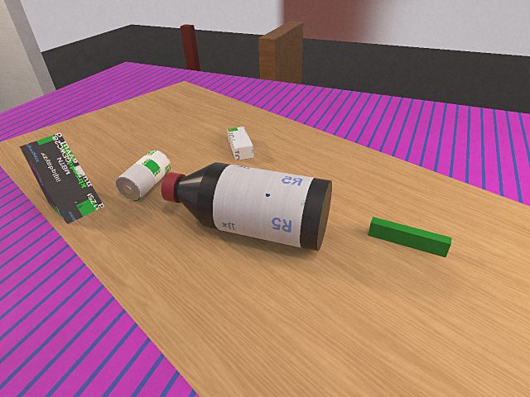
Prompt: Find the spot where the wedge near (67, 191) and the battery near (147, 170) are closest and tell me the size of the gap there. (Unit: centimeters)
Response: approximately 2.1 cm

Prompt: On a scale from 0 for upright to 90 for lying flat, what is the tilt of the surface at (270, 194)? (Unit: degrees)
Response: approximately 57 deg

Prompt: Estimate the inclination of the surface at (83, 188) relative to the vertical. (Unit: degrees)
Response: approximately 37 deg

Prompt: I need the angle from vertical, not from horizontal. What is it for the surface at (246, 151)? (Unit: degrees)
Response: approximately 1 deg

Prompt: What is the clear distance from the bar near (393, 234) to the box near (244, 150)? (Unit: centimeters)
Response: approximately 18.6 cm

